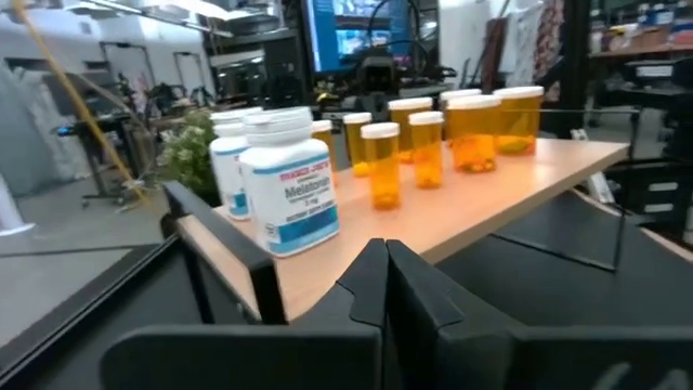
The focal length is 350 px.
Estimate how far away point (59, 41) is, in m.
3.833
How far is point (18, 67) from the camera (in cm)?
373.8
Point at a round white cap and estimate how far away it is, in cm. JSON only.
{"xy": [431, 117], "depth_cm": 27.8}
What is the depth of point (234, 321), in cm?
39.1
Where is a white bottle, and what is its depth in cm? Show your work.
Position in the image: (287, 171)
Opposite edges: (276, 110), (302, 250)
Size in the image = sqrt((302 - 276)**2 + (250 - 110)**2) = 142 px
True size ~ 8.3 cm
Depth = focal length * true size / size in the image = 350 * 8.3 / 142 = 20.5 cm
